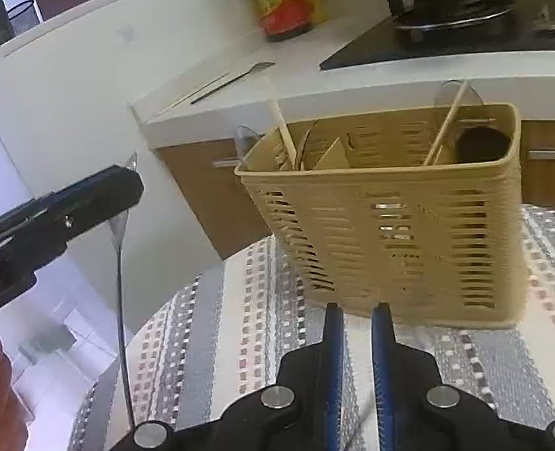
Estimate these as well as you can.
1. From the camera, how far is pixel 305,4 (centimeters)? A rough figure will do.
Its depth is about 87 cm.
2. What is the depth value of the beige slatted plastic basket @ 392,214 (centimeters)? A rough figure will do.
The depth is 23 cm.
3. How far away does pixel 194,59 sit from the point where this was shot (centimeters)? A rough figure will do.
Somewhere near 79 cm.
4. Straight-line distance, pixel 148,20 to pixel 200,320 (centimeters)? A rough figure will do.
Around 58 cm, point to point.
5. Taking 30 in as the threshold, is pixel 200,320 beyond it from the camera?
nope
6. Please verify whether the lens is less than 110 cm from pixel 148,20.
yep
